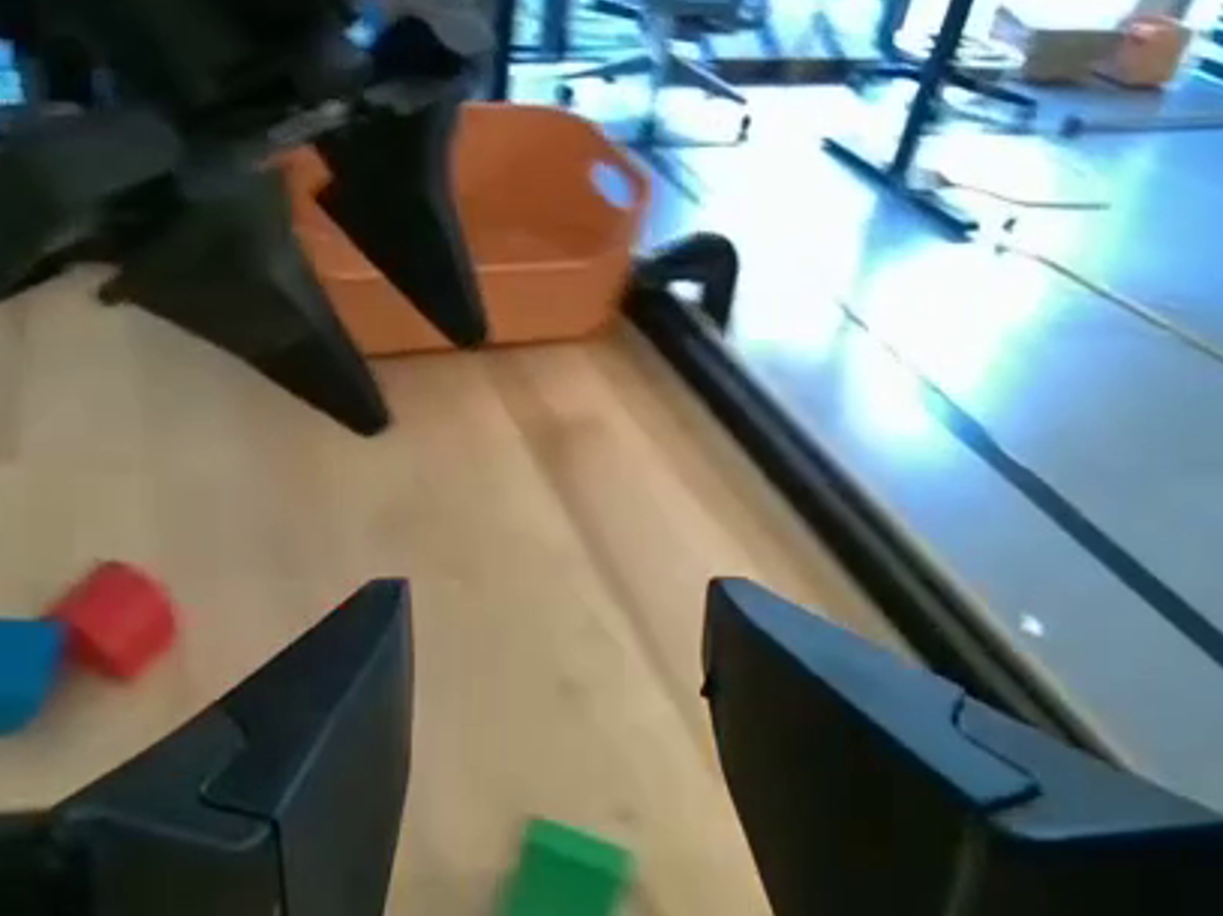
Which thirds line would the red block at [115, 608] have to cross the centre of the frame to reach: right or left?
right

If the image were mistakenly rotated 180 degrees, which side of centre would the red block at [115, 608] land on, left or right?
right

